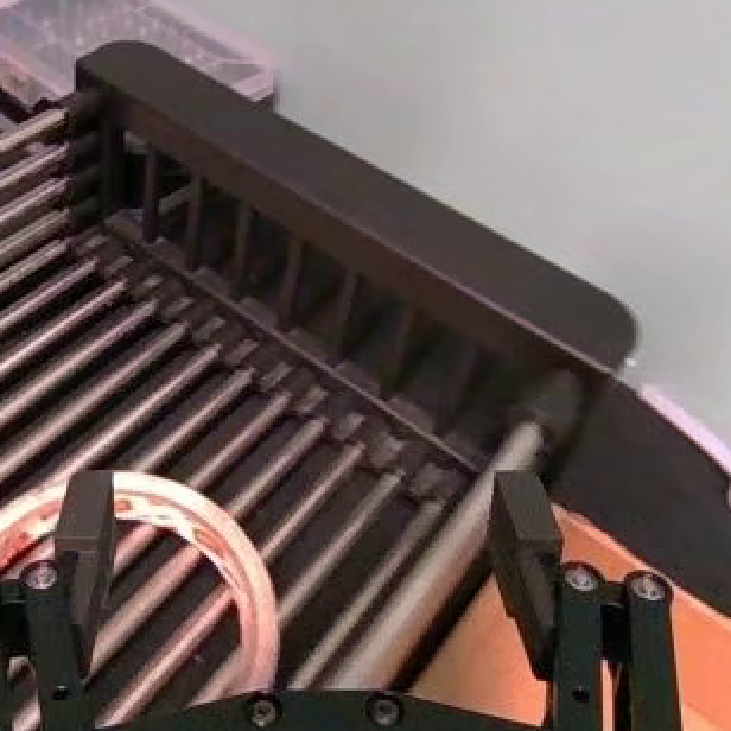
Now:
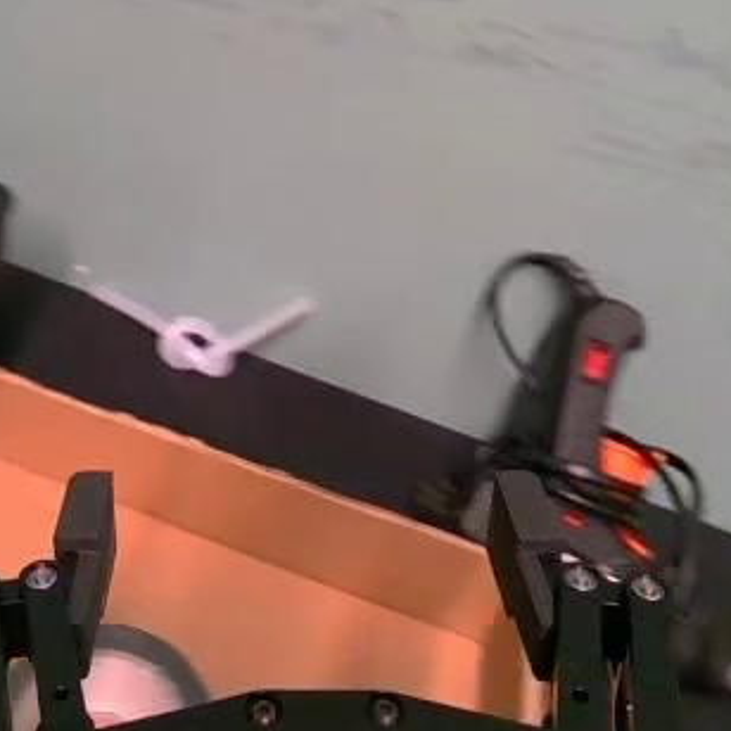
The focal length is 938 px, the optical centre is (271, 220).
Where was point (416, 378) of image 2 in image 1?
out of view
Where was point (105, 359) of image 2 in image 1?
[656, 487]
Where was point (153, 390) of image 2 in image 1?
[716, 544]
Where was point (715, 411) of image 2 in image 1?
out of view
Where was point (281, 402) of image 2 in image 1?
out of view
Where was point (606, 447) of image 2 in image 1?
out of view
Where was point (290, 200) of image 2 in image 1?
out of view
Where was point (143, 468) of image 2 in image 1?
out of view
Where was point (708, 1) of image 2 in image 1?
out of view
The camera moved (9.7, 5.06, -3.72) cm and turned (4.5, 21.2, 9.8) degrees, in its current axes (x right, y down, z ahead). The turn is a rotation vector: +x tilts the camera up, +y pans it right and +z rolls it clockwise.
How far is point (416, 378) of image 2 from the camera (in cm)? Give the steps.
Same point in image 1: out of view, so can't triangulate
Estimated depth ≈ 39.1 cm
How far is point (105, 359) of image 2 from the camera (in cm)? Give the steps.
Same point in image 1: (656, 487)
Lens distortion: small
With the camera's turn undone = (656, 487) rotated by (-4.5, -21.2, -9.8) degrees = (337, 506)
Shift in x = 337 - 105 = 232 px
Pixels from centre = 337 - 271 = 66 px
Depth = (focal length · move right - pixels from centre · move ahead) / shift = (938 · 9.7 - 66 · (-3.72)) / 232 = (9098.6 - (-245.52)) / 232 = 9344.12 / 232 = 40.3 cm
